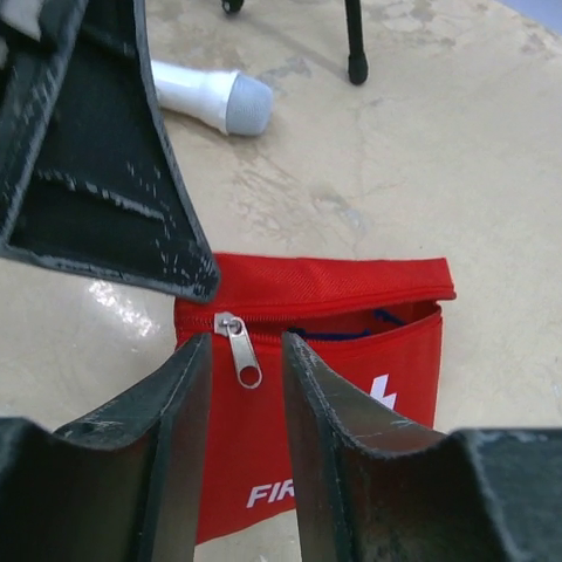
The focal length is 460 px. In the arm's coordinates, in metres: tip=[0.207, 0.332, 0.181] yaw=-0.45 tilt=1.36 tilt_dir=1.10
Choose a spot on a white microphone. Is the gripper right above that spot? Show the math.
White microphone: at (231, 100)
Going straight down, the gripper lands at: (241, 365)
Error right in the image ≈ -0.005 m
Error up in the image ≈ 0.241 m
Image right, in the arm's axes = (cos(yaw), sin(yaw)) = (cos(-0.45), sin(-0.45)) = (0.900, -0.435)
Image up, in the arm's axes = (-sin(yaw), cos(yaw)) = (0.435, 0.900)
Move = error right · image right + error up · image up = -0.005 · (0.900, -0.435) + 0.241 · (0.435, 0.900) = (0.100, 0.219) m
New position = tip + move = (0.207, 0.332) + (0.100, 0.219) = (0.307, 0.551) m
Distance to move = √(0.100² + 0.219²) = 0.241 m
Lined up (within 0.02 m)? 0.241 ≥ 0.02, so no
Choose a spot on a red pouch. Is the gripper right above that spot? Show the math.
Red pouch: at (306, 295)
Going straight down, the gripper lands at: (241, 365)
Error right in the image ≈ 0.027 m
Error up in the image ≈ 0.032 m
Image right, in the arm's axes = (cos(yaw), sin(yaw)) = (cos(-0.45), sin(-0.45)) = (0.900, -0.435)
Image up, in the arm's axes = (-sin(yaw), cos(yaw)) = (0.435, 0.900)
Move = error right · image right + error up · image up = 0.027 · (0.900, -0.435) + 0.032 · (0.435, 0.900) = (0.038, 0.017) m
New position = tip + move = (0.207, 0.332) + (0.038, 0.017) = (0.245, 0.349) m
Distance to move = √(0.038² + 0.017²) = 0.042 m
Lined up (within 0.02 m)? 0.042 ≥ 0.02, so no
